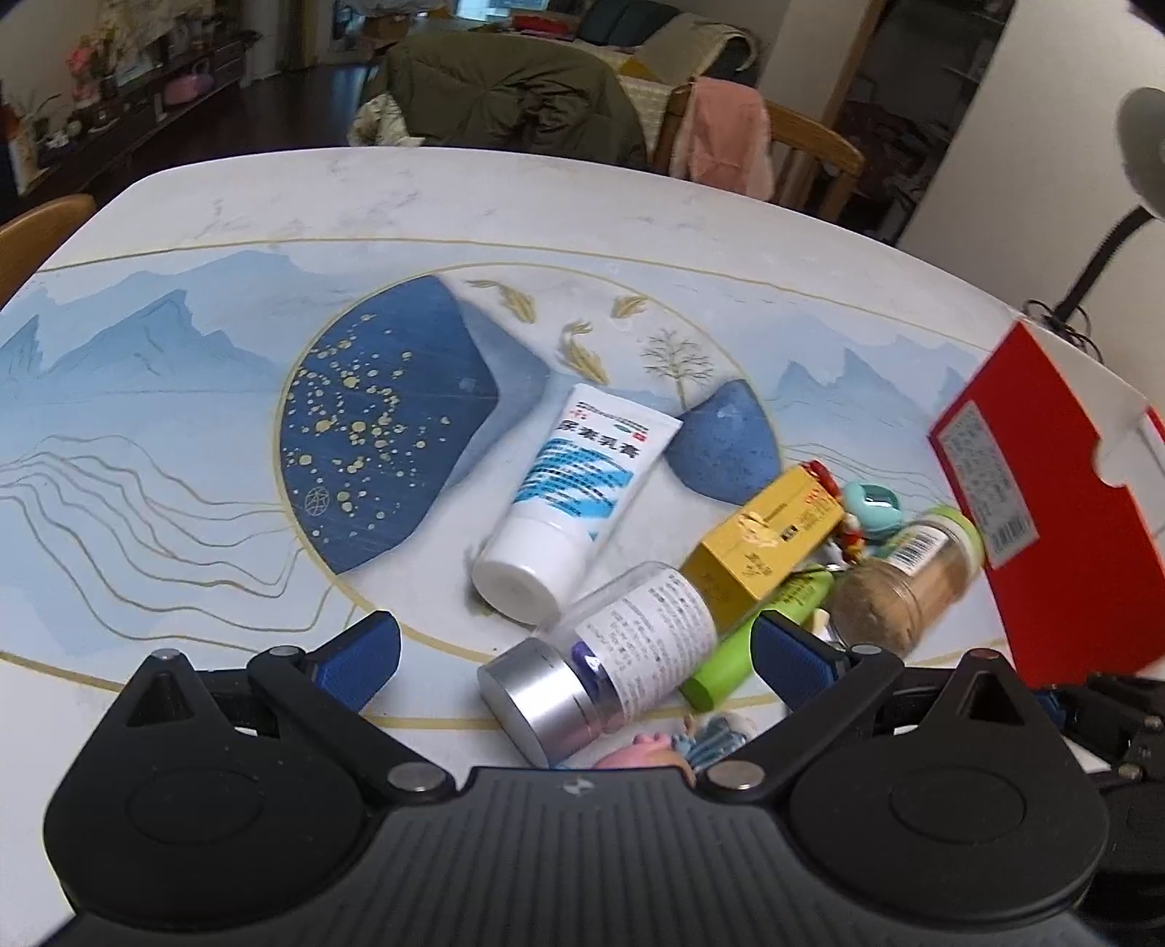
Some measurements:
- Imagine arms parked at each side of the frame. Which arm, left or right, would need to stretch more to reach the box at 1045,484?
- left
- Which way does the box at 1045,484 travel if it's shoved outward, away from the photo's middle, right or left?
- right
